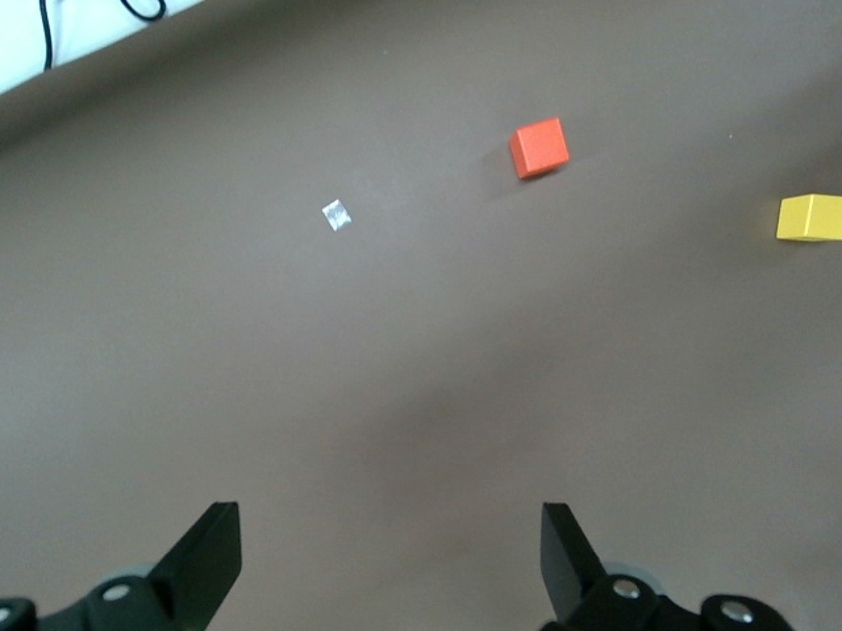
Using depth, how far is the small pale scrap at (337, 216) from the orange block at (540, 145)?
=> approximately 24.7 cm
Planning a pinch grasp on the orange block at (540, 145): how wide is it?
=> approximately 5.8 cm
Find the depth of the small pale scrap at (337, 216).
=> approximately 61.1 cm
